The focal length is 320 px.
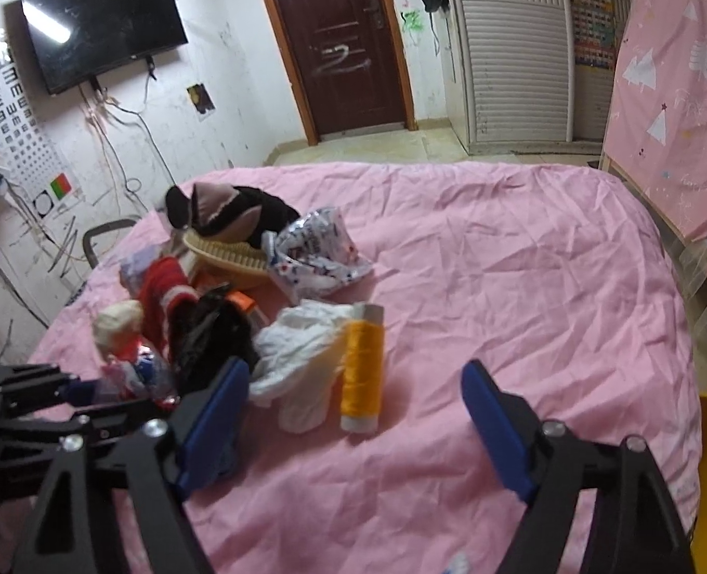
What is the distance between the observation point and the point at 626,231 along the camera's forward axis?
0.534 ft

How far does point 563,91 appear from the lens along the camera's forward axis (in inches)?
55.20

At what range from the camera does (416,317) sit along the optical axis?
0.176 metres

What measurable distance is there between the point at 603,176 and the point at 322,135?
8.513ft

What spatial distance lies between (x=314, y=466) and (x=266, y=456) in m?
0.029

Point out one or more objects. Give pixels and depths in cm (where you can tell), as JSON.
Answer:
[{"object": "crumpled white bag", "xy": [301, 356], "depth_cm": 14.0}, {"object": "yellow thread spool", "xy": [362, 366]}, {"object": "silver printed wrapper", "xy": [315, 255], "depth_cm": 18.7}]

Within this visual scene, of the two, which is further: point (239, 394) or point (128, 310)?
point (128, 310)

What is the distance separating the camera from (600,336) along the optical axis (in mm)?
135

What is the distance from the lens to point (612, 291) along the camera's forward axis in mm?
146

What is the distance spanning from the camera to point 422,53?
1.865 m

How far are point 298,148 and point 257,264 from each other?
2633mm

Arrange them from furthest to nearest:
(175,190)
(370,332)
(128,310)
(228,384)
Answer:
(175,190) > (128,310) > (370,332) > (228,384)

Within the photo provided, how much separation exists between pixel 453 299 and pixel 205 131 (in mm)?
1866

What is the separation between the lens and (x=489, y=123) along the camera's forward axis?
168.3cm

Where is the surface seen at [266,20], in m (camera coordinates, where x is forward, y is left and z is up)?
(1.711, 0.657, 1.998)

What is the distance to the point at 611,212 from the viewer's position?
18.1 cm

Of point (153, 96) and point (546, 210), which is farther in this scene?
point (153, 96)

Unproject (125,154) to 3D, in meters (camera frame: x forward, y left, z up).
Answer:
(0.970, 0.924, 0.535)
